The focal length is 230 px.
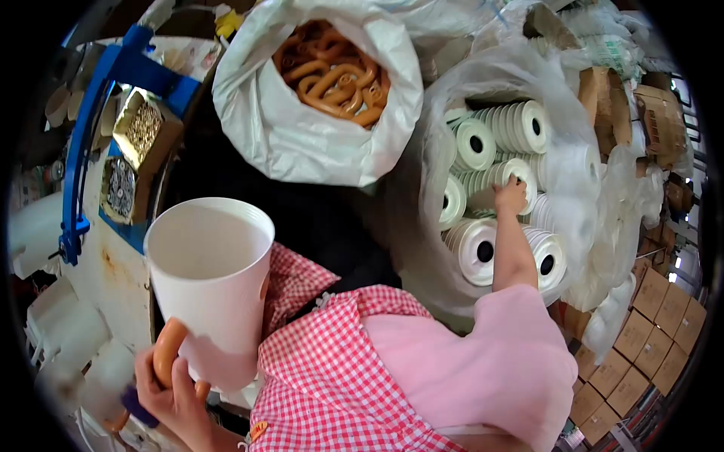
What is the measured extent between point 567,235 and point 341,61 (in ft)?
2.374

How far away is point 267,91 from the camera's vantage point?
1.059ft

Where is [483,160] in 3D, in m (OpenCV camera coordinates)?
(0.403, -0.250, 0.669)

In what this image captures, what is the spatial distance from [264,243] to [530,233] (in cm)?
61.5

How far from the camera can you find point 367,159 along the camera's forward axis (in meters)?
0.420

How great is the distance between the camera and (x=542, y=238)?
1.510ft

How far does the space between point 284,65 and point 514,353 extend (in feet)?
1.928

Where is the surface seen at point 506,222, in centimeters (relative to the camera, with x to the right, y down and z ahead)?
(32.5, -2.7, 45.0)

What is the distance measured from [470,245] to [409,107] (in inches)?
14.60

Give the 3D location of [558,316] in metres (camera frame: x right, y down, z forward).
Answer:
(1.437, 0.601, 1.164)

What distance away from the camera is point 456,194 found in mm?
650

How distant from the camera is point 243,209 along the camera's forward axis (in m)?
0.272

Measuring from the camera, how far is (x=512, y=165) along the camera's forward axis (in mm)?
566

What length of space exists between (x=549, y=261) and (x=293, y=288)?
63.1 centimetres

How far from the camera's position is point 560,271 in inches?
18.78

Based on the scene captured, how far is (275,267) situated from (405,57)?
1.302 ft

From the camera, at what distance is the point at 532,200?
0.609 m

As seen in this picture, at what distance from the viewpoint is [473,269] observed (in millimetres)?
548
